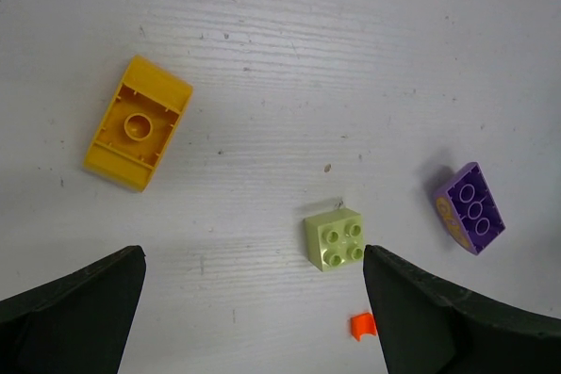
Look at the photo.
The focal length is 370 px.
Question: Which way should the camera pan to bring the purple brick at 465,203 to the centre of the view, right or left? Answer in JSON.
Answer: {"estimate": "right"}

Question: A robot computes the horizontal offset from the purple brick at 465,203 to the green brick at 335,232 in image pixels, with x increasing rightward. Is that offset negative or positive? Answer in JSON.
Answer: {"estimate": "negative"}

